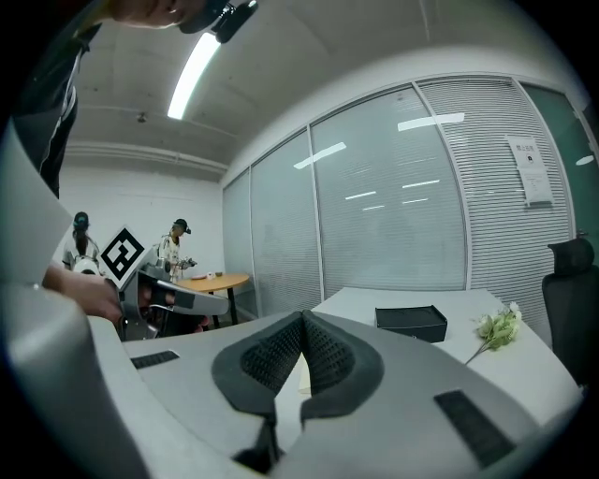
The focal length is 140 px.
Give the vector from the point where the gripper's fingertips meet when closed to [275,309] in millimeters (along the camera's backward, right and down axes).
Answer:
(-1588, -313, 799)

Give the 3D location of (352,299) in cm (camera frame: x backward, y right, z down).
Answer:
(-85.3, 33.2, 37.3)

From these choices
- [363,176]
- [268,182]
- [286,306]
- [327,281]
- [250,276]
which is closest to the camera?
[363,176]

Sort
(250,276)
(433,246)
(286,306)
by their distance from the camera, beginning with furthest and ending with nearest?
(250,276), (286,306), (433,246)

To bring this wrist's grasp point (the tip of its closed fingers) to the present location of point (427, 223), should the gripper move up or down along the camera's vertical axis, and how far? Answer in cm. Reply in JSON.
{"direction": "up", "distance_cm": 18.5}

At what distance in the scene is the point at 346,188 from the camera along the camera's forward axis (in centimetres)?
116.0

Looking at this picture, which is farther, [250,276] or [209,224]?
[209,224]

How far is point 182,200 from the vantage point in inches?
82.62

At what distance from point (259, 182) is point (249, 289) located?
1.58m

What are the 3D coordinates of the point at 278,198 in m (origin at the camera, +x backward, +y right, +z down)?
(-1.662, -0.271, -0.524)

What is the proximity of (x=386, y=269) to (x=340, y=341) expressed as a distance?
1.10 meters

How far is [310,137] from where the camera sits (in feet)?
4.50

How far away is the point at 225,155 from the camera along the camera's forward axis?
261.7 cm

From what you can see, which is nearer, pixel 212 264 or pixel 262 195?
pixel 262 195

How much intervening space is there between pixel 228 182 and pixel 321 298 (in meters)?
2.57

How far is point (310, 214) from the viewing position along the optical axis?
4.572 ft

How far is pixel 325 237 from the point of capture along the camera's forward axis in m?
1.29

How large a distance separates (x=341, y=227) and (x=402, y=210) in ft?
1.67

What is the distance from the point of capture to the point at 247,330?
0.07 m

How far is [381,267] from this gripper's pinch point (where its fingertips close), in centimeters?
108.0

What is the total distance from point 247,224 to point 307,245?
1.11 m

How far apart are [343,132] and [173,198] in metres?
2.83

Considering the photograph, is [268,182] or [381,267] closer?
[381,267]

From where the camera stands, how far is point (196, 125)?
1.69m

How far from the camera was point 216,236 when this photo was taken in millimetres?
2540

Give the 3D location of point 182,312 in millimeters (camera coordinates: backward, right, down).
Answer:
(-140, -151, 91)

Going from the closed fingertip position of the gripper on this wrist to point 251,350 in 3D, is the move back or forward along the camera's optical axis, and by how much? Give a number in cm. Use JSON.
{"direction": "back", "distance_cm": 5.4}
